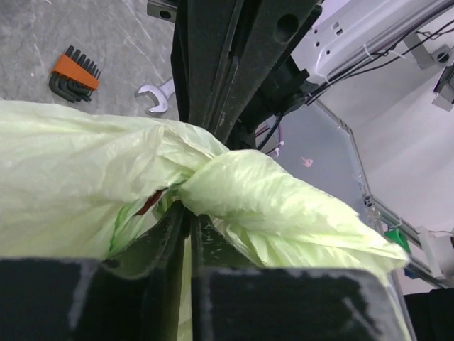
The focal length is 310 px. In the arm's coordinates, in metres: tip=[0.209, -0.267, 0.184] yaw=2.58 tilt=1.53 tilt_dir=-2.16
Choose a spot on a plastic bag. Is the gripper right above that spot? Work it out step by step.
Plastic bag: at (32, 177)
Where the gripper would land: (74, 285)
Offset right in the image ≈ -0.070 m
Offset up in the image ≈ -0.026 m (as if seen from straight overhead; perspective puts the point's pixel above the landing spot)
Image right, in the arm's axes = (cos(yaw), sin(yaw)) = (cos(2.58), sin(2.58)) = (-0.846, 0.533)
Image up, in the arm's axes = (-sin(yaw), cos(yaw)) = (-0.533, -0.846)
Move = offset right × image right + offset up × image up = -0.070 × (-0.846, 0.533) + (-0.026) × (-0.533, -0.846) = (0.073, -0.015) m
Target = tip + move = (0.209, -0.267) + (0.073, -0.015) = (0.282, -0.282) m
Distance to move = √(0.073² + (-0.015)²) = 0.075 m
Lined up (within 0.02 m)? 0.075 ≥ 0.02, so no
